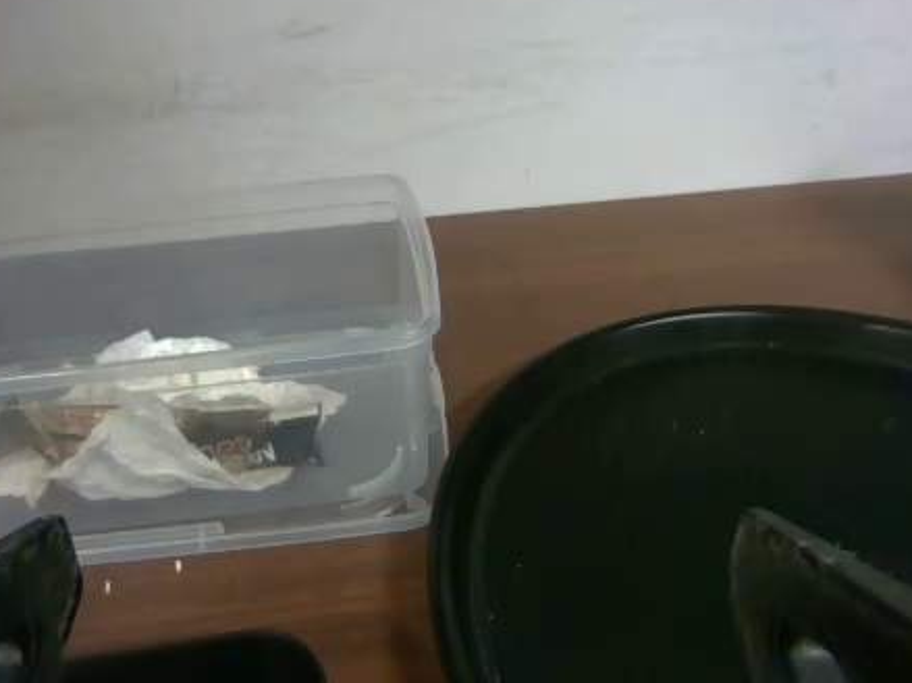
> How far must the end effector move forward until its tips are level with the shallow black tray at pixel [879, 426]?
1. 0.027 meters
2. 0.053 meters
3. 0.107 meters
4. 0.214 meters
4
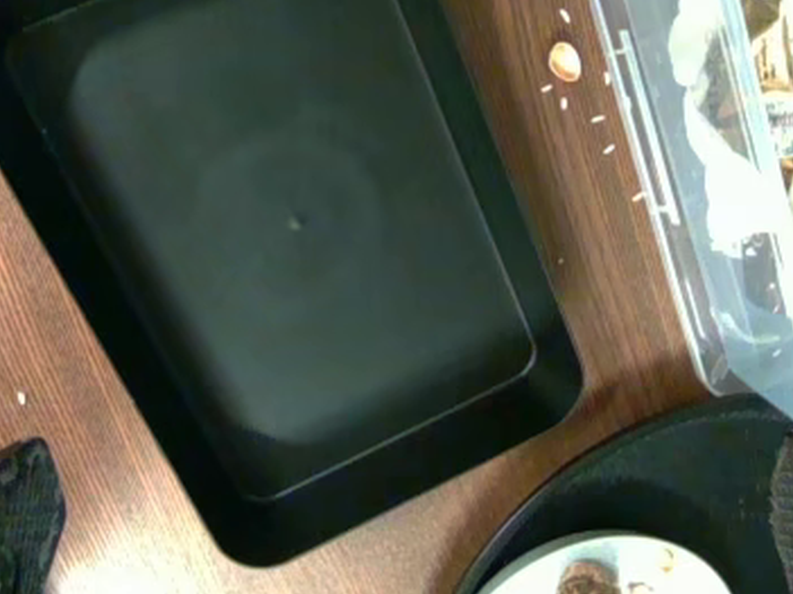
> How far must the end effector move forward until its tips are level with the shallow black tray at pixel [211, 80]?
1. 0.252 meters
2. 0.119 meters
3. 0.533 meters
1
